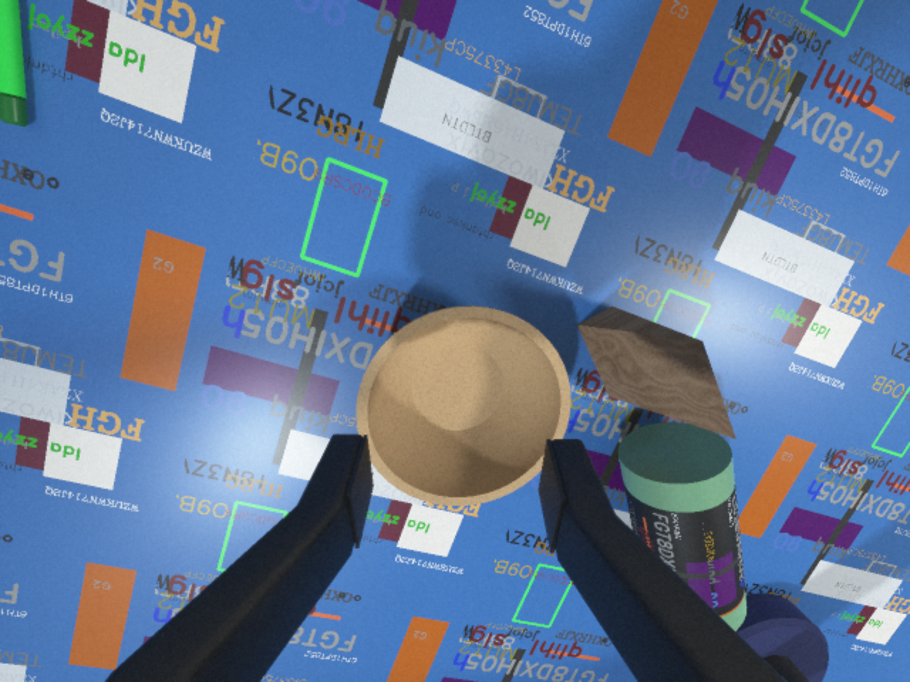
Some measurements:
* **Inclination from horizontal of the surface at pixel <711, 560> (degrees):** 5
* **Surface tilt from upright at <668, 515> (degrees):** 49
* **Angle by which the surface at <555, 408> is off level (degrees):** 73
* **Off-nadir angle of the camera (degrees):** 17
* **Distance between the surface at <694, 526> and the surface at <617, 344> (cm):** 8.5
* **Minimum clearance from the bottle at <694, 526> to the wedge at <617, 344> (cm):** 2.3
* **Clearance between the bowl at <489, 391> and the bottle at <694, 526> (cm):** 4.0
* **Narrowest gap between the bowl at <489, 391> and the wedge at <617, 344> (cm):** 2.7
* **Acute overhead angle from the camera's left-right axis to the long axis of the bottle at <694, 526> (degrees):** 74
